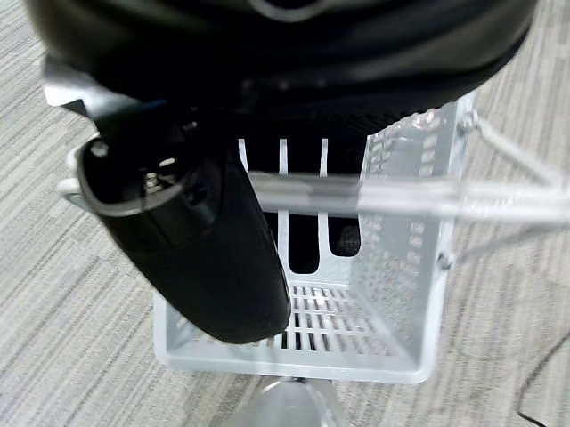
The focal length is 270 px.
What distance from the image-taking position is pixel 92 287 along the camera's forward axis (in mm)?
728

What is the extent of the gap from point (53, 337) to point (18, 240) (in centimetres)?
36.0

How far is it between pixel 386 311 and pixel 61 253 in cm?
90.2

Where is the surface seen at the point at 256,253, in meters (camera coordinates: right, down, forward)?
(-0.007, 0.008, 0.068)

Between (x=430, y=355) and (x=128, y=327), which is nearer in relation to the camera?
(x=430, y=355)

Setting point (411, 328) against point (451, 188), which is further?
point (411, 328)

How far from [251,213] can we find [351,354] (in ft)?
0.847

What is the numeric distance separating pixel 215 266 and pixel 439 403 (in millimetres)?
685

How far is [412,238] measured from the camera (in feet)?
0.884

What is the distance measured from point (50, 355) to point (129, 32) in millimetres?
899

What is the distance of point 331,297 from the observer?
381 mm

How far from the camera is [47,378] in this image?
634 millimetres

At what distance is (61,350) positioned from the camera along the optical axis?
66.1 centimetres

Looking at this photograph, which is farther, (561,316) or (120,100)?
(561,316)

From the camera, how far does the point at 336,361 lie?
0.259 metres

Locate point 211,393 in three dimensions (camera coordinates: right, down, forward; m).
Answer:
(-0.156, 0.373, 0.584)

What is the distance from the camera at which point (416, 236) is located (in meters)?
0.265

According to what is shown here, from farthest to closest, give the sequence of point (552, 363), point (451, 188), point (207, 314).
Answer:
1. point (552, 363)
2. point (451, 188)
3. point (207, 314)

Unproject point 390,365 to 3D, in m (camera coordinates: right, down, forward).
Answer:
(0.101, 0.135, 0.254)

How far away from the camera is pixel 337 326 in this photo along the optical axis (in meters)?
0.320

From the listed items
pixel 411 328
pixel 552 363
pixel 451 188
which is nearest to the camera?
pixel 451 188

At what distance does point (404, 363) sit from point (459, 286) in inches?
19.73

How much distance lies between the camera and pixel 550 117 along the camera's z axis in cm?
83.5
